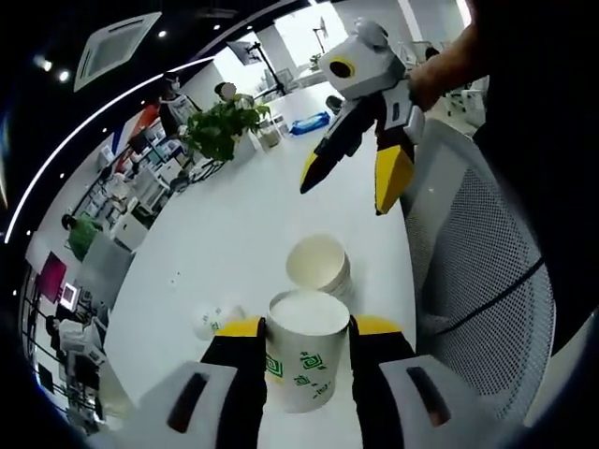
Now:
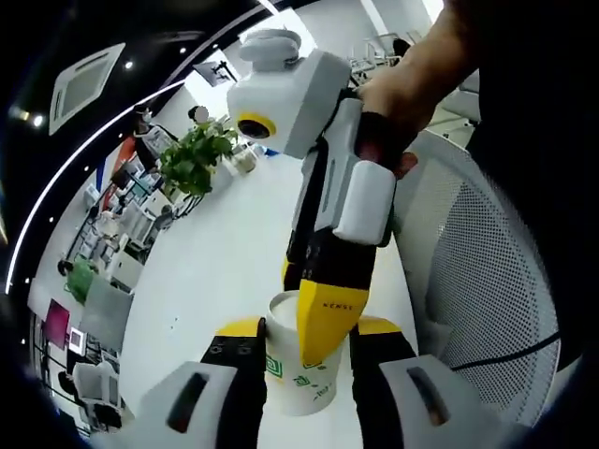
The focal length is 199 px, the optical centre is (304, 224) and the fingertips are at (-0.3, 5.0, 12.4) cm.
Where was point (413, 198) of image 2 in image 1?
[423, 182]
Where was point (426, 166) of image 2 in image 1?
[437, 153]
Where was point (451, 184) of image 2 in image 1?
[458, 169]
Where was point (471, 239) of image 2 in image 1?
[473, 222]
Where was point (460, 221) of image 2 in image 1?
[464, 205]
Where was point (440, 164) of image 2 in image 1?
[449, 149]
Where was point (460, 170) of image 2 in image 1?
[467, 156]
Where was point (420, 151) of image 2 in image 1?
[433, 137]
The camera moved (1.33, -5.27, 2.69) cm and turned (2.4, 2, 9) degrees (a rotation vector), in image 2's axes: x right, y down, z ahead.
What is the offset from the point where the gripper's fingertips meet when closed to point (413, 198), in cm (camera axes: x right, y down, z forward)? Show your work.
In image 1: (423, 182)
Lens distortion: too large to triangulate
Depth ≈ 29.3 cm
Right of the camera ≈ 18.1 cm
Down from the camera ≈ -4.2 cm
Offset = (right, down, depth) − fingertips = (18.1, -4.2, 29.3) − (-0.3, 5.0, 12.4) = (18.4, -9.2, 16.9) cm
Would closing now pinch that exact spot? no
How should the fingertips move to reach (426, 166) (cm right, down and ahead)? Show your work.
In image 1: (437, 153)
Lens distortion: too large to triangulate
Depth ≈ 24.2 cm
Right of the camera ≈ 17.9 cm
Down from the camera ≈ -8.4 cm
Offset = (right, down, depth) − fingertips = (17.9, -8.4, 24.2) − (-0.3, 5.0, 12.4) = (18.2, -13.4, 11.8) cm
Would closing now pinch that exact spot? no
